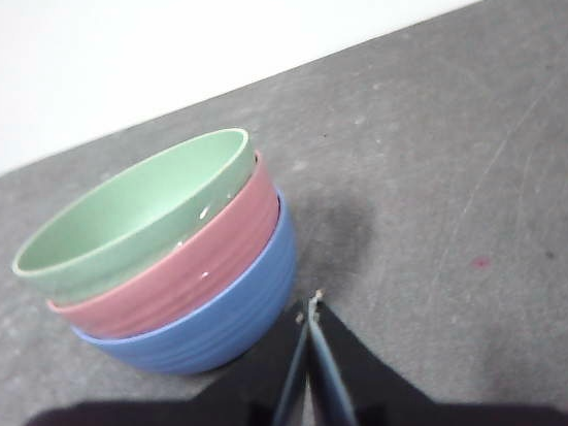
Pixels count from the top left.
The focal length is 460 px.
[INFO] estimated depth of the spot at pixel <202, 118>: 75 centimetres
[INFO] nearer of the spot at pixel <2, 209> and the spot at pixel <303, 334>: The spot at pixel <303, 334>
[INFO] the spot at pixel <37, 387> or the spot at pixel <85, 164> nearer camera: The spot at pixel <37, 387>
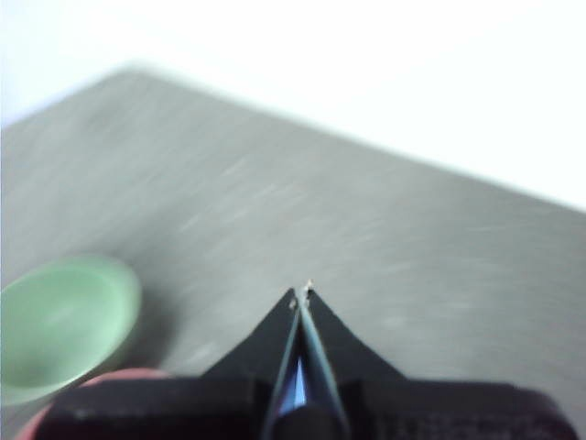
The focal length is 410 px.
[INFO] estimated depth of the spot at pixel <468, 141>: 69 centimetres
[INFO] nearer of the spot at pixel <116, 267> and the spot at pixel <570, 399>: The spot at pixel <570, 399>
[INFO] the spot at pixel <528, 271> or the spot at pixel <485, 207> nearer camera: The spot at pixel <528, 271>
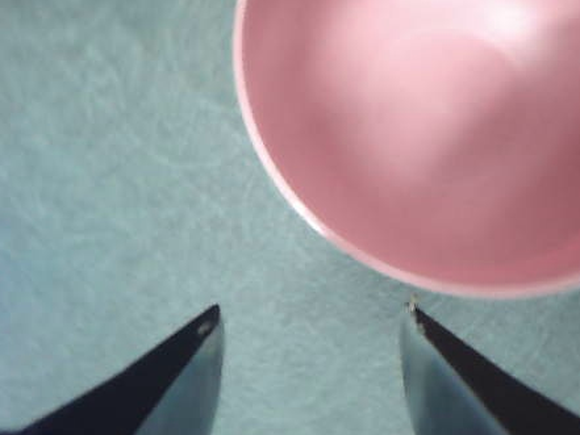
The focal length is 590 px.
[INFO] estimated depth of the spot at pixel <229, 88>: 26 centimetres
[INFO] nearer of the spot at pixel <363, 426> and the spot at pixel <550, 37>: The spot at pixel <550, 37>
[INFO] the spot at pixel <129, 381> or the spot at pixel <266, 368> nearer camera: The spot at pixel <129, 381>
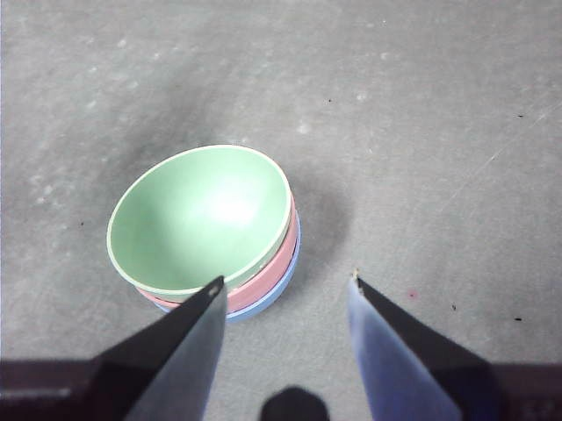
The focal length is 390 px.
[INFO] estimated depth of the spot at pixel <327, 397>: 34 centimetres
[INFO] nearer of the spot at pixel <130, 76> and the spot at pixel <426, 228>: The spot at pixel <426, 228>
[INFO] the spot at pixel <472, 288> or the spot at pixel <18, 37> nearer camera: The spot at pixel <472, 288>
